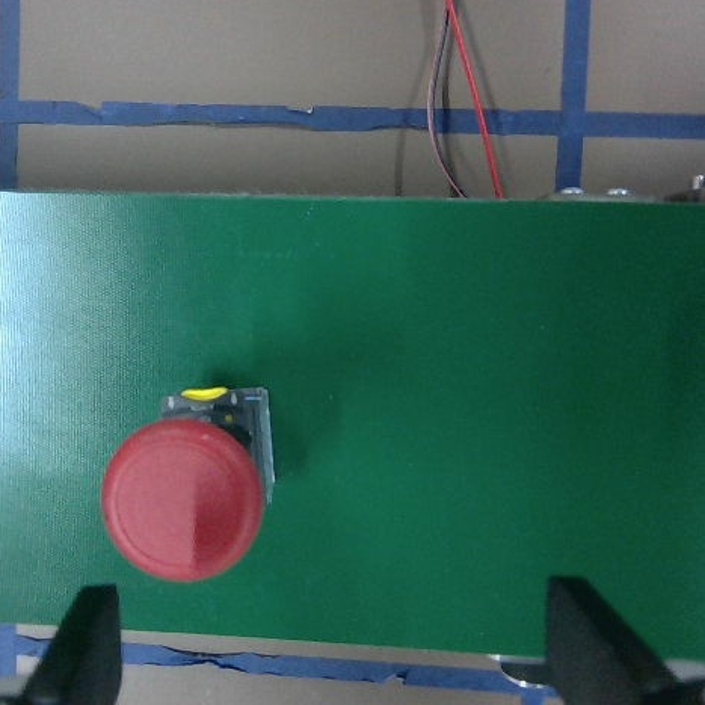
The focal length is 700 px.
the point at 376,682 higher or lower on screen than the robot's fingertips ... lower
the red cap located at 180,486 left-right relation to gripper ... left
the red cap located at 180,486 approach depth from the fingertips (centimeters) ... 0.8
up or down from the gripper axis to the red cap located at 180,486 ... up
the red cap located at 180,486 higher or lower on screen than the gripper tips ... higher
